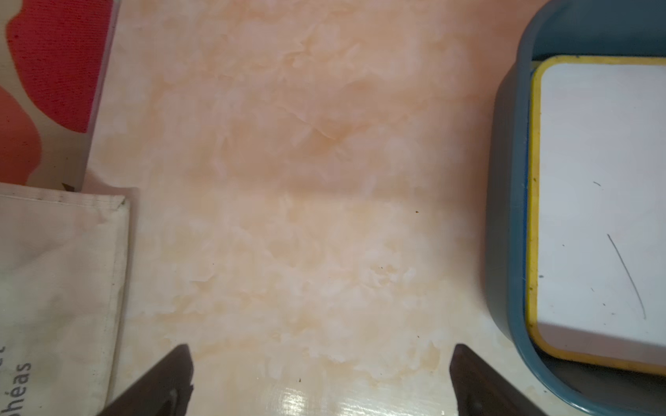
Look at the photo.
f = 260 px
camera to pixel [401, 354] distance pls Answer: 22.7 cm
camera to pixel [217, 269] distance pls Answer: 25.0 cm
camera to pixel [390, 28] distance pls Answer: 26.6 cm
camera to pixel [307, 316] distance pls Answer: 23.8 cm
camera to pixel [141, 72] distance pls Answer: 28.6 cm
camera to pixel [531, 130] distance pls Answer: 21.2 cm
